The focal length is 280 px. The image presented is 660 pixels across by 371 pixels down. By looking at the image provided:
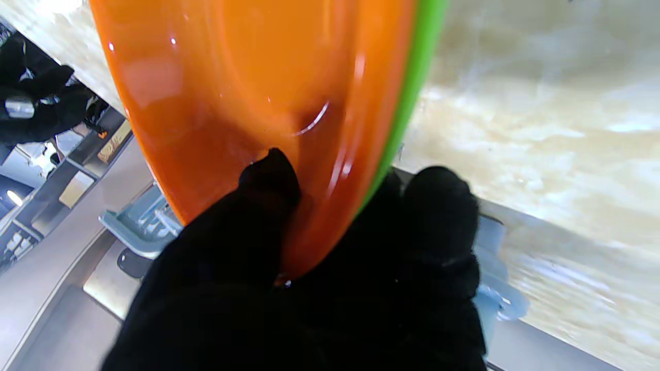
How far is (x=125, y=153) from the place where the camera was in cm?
91.3

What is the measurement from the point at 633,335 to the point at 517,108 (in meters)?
0.34

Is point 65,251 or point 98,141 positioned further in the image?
point 98,141

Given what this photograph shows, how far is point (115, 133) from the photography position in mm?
945

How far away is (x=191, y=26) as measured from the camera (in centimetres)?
15.8

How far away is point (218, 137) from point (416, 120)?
5.19 inches

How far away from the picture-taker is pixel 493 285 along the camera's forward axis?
0.655 feet

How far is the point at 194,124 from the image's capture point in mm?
177

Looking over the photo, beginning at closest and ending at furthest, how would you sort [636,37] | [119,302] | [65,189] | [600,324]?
[636,37], [600,324], [119,302], [65,189]

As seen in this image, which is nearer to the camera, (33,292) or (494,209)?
(494,209)

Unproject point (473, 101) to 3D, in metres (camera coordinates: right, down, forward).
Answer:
(0.088, -0.050, 0.154)

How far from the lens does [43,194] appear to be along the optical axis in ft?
2.88

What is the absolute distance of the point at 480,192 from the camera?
226 mm

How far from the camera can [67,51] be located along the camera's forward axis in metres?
0.54

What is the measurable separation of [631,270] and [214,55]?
327 millimetres

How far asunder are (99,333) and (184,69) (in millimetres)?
780

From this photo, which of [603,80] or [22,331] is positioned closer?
[603,80]

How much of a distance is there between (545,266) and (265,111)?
298 mm

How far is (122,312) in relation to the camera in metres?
0.67

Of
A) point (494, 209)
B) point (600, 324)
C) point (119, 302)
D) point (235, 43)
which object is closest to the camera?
point (235, 43)

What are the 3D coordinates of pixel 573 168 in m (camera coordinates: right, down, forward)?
(0.145, -0.013, 0.156)

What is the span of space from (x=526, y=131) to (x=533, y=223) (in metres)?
0.11

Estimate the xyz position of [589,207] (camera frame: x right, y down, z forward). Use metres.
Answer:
(0.173, 0.010, 0.174)
